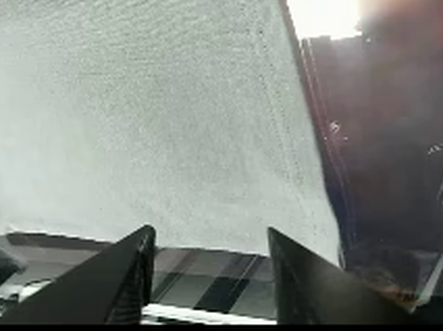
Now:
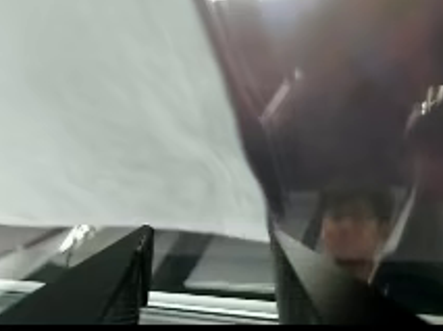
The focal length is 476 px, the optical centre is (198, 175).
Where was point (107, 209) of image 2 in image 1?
[193, 234]
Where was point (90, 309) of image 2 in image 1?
on the gripper
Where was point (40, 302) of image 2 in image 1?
on the gripper
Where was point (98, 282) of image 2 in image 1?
on the gripper
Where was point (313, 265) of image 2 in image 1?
on the gripper
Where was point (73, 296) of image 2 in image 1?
on the gripper
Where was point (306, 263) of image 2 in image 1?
on the gripper
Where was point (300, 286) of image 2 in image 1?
on the gripper
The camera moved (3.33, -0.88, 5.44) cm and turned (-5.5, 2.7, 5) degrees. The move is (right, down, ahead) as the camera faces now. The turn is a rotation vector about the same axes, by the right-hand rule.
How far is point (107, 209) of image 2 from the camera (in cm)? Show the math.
Same point in image 1: (193, 234)
Lens distortion: small
Corrected for the turn = (193, 234) rotated by (5.5, -2.7, -5) degrees = (174, 189)
Shift in x = 174 − 107 = 67 px
Pixels from centre = 174 − 198 = -24 px
Depth = (focal length × move right − pixels from centre × move ahead) ÷ shift = (476 × 3.33 − (-24) × 5.44) ÷ 67 = (1585.08 − (-130.56)) ÷ 67 = 1715.64 ÷ 67 = 25.6 cm
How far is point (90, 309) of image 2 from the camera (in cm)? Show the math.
Same point in image 1: it moves with the camera, so can't triangulate
Depth by eye ≈ 10.6 cm
